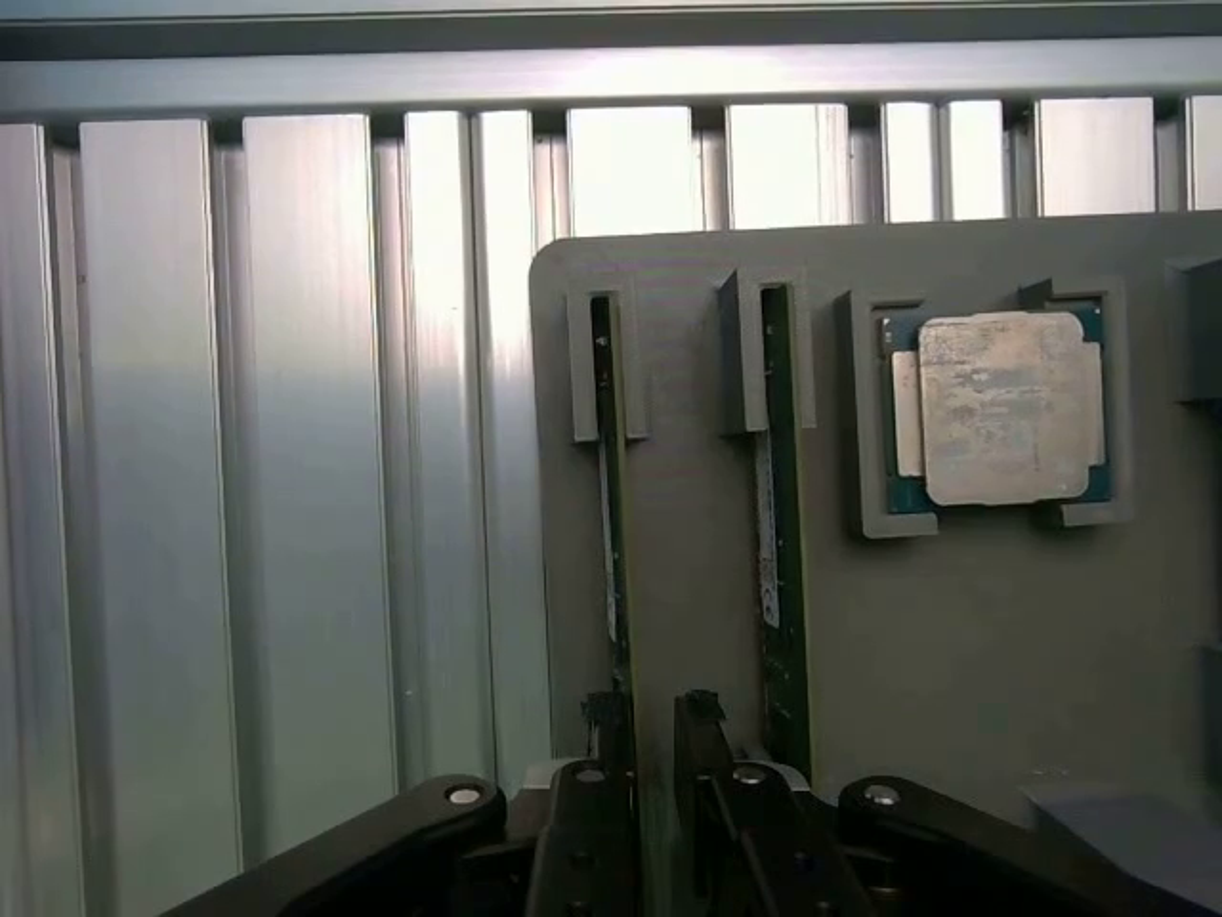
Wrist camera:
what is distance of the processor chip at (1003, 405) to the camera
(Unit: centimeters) 16.9 centimeters
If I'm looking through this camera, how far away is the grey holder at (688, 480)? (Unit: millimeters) 181 millimeters
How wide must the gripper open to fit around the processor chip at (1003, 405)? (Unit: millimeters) 48 millimeters
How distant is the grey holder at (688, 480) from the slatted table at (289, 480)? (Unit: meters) 0.100 meters
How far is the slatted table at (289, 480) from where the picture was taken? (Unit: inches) 7.4 inches
